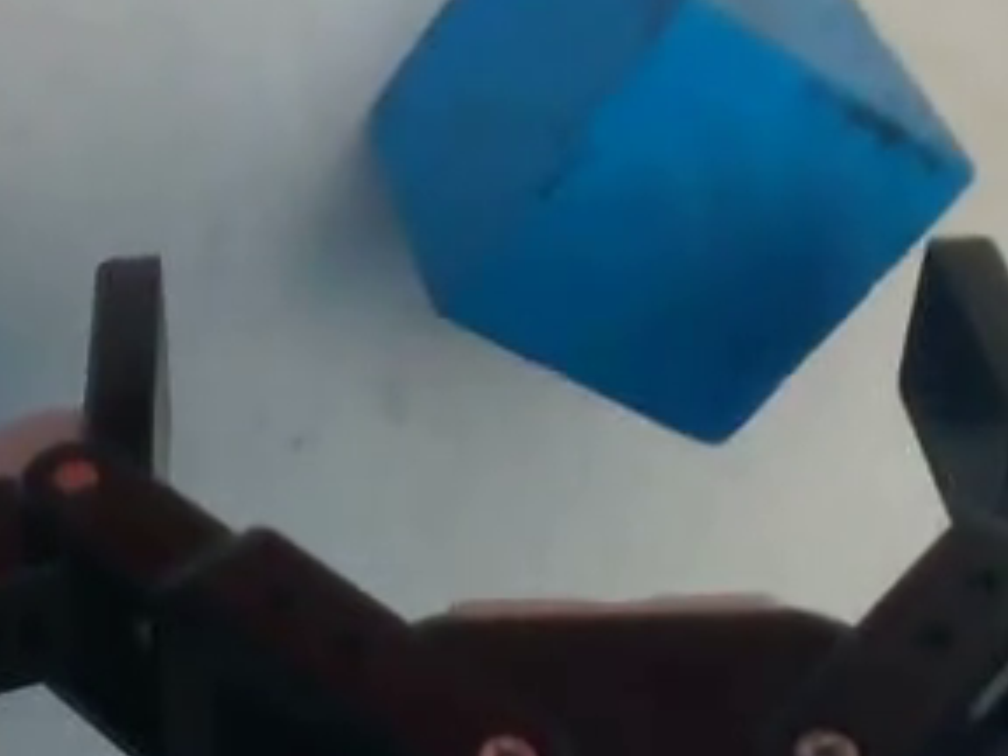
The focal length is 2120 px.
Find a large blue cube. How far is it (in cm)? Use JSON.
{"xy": [659, 131], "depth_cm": 24.4}
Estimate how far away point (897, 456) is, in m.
0.355
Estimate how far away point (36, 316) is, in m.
0.314
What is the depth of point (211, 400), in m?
0.329
